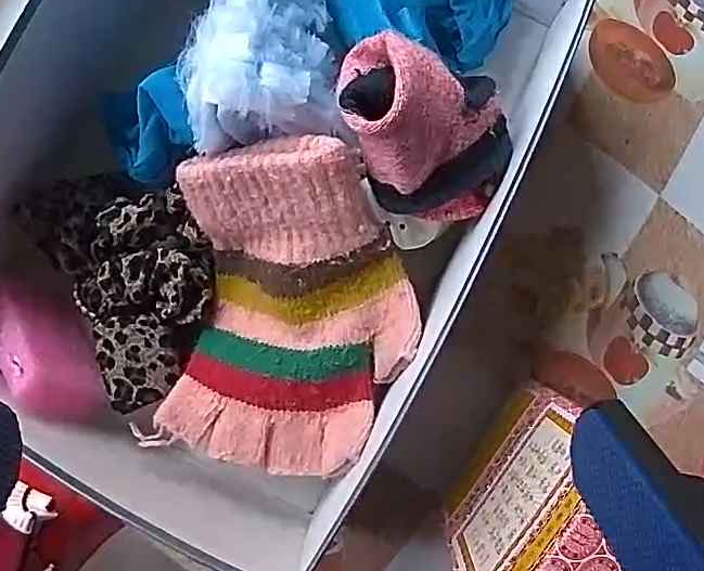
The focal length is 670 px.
For this image, is the camera closer to the pink patterned cardboard carton at pixel 537,566 or not, when compared with the point at 489,331? (yes/no) Answer: yes
Tell me the distance from the camera to the point at 354,238. Report lengths in millimeters. Answer in a sentence. Answer: In camera coordinates, the point at 354,238 has a depth of 258 millimeters.
Tell me how far into the scene the point at 491,425 sits, measured from the camera. Report lengths in millimeters. Answer in a sentence. Answer: The distance between the lens and the point at 491,425 is 312 millimeters.
What's the distance to the point at 453,204 from the camera position? Report lengths in millimeters. Answer in a sentence. Answer: The camera is separated from the point at 453,204 by 247 millimeters.
How far is the point at 182,225 located from the point at 453,204? Report lengths in millimeters. Answer in a sentence. Answer: The direct distance between the point at 182,225 and the point at 453,204 works out to 115 millimeters.
